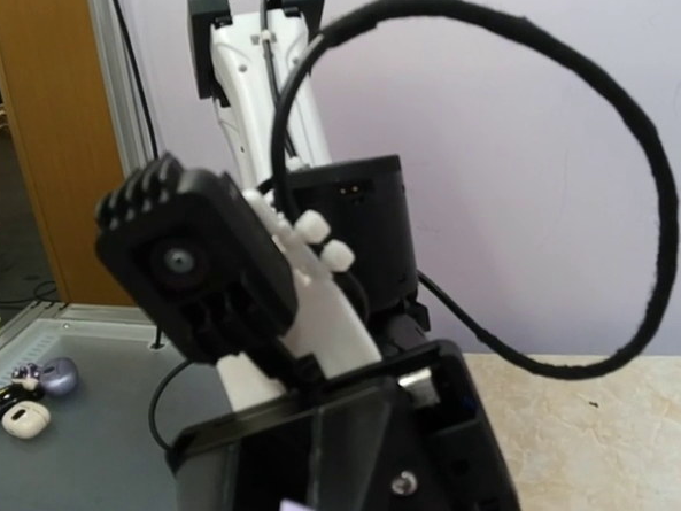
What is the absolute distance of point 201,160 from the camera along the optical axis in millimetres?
715

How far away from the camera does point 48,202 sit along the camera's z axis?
1332mm

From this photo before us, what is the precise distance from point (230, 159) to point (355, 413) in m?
0.600

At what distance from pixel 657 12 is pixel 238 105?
442mm

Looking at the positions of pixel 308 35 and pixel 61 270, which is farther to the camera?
pixel 61 270

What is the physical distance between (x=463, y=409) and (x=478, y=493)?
2.7 cm

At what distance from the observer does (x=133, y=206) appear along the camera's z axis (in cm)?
13.1

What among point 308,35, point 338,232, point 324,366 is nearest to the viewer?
point 324,366

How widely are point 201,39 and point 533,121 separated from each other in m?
0.373

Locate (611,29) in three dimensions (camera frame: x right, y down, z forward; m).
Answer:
(0.274, -0.228, 0.540)

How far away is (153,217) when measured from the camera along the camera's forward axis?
0.427 ft

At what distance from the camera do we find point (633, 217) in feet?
2.035

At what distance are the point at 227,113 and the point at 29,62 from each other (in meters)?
1.025

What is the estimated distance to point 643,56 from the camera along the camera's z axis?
544mm

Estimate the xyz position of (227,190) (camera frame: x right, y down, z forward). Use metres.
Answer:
(-0.027, -0.016, 0.138)

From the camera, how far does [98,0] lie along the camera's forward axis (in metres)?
0.647

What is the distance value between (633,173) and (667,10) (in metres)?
0.175

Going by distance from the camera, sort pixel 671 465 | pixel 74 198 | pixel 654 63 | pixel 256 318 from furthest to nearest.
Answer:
pixel 74 198, pixel 654 63, pixel 671 465, pixel 256 318

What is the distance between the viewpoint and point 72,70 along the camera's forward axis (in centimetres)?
116.8

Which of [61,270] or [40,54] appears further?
[61,270]

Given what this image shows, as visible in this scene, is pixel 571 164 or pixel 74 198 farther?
pixel 74 198

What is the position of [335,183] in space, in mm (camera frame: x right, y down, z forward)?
(-2, -28, 222)

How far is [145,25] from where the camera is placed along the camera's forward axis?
0.649 meters
